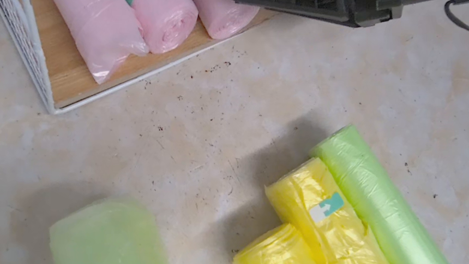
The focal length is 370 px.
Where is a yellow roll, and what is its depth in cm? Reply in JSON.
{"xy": [306, 199], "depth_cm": 25.8}
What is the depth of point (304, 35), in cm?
37.3
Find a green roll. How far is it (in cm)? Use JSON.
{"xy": [415, 258], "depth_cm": 26.2}
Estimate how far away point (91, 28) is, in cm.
26.0
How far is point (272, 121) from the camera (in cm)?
32.8
